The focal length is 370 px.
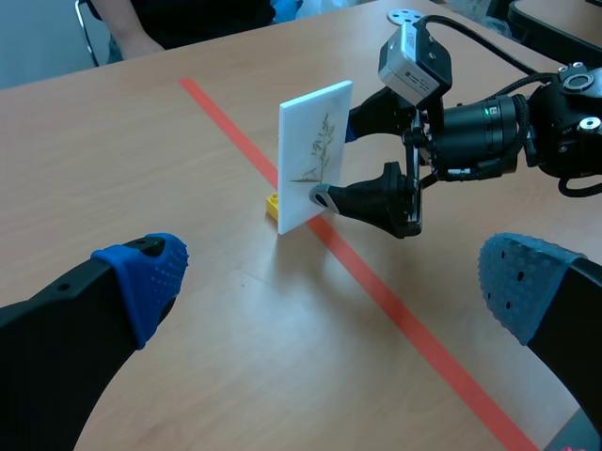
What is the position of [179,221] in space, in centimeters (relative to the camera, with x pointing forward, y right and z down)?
(38.1, -12.9, -1.2)

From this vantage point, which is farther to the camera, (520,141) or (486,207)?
(486,207)

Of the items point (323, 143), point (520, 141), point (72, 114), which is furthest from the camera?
point (72, 114)

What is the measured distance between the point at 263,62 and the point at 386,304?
1.442 ft

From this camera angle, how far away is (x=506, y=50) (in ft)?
2.187

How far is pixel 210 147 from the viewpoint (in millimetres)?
453

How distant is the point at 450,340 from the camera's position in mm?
319

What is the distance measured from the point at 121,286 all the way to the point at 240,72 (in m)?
0.542

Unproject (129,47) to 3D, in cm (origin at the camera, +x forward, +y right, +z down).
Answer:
(75.8, -36.2, -38.6)

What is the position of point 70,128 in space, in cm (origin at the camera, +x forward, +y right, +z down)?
(45.9, -29.4, -13.2)

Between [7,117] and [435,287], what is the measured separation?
550 mm

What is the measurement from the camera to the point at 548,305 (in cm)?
8.8

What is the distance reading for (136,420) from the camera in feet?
0.877

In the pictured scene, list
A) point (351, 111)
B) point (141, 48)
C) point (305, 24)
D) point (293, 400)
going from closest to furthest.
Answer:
point (293, 400) → point (351, 111) → point (305, 24) → point (141, 48)

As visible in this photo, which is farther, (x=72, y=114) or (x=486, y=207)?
(x=72, y=114)

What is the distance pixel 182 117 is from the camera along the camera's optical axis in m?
0.485

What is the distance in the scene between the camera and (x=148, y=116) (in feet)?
1.584

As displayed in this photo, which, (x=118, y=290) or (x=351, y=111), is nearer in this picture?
(x=118, y=290)

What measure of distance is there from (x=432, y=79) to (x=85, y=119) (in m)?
0.436

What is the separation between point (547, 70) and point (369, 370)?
0.625 metres

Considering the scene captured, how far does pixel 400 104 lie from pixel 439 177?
0.243 ft

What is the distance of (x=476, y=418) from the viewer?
0.924ft

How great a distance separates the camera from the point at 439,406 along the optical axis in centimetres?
28.6
